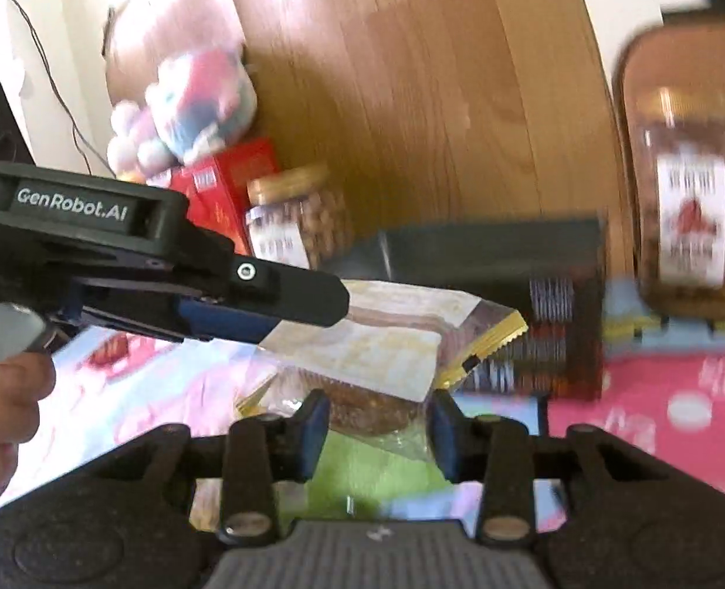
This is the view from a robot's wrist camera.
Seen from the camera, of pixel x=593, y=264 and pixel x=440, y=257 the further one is pixel x=440, y=257.
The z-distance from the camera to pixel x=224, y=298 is 13 cm.
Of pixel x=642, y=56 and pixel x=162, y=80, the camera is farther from pixel x=162, y=80.
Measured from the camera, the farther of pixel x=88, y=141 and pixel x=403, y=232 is pixel x=88, y=141.
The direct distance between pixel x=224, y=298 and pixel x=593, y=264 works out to 18 cm.
